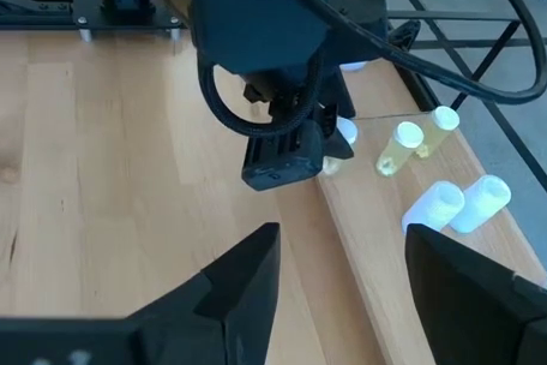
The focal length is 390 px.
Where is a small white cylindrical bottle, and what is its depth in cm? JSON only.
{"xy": [488, 193], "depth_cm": 34.8}
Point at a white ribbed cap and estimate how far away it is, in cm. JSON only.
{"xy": [408, 133], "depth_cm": 36.5}
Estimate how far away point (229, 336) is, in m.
0.063
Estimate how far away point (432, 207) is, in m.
0.336
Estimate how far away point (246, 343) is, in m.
0.073
